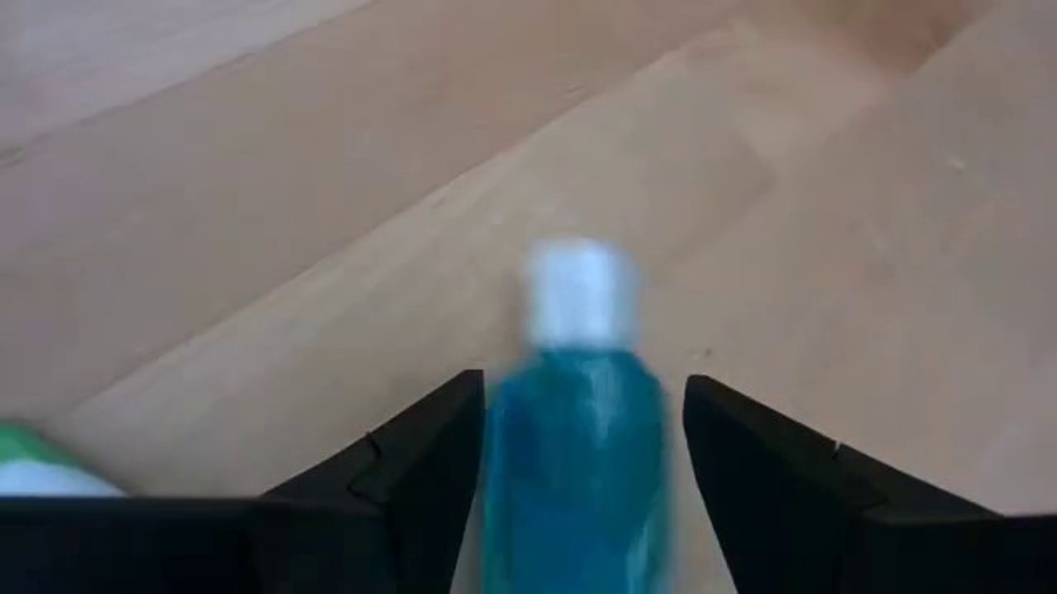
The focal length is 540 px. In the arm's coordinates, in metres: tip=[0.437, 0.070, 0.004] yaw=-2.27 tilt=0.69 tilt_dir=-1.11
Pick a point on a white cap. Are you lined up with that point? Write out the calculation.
White cap: at (580, 297)
Spot straight below the gripper: (583, 395)
Offset right in the image ≈ -0.001 m
Offset up in the image ≈ 0.020 m
Image right, in the arm's axes = (cos(yaw), sin(yaw)) = (cos(-2.27), sin(-2.27)) = (-0.644, -0.765)
Image up, in the arm's axes = (-sin(yaw), cos(yaw)) = (0.765, -0.644)
Move = offset right × image right + offset up × image up = -0.001 × (-0.644, -0.765) + 0.020 × (0.765, -0.644) = (0.016, -0.012) m
Target = tip + move = (0.437, 0.070) + (0.016, -0.012) = (0.453, 0.058) m
Length of the move = √(0.016² + (-0.012)²) = 0.02000 m
Lined up (within 0.02 m)? 0.02000 ≥ 0.02, so no
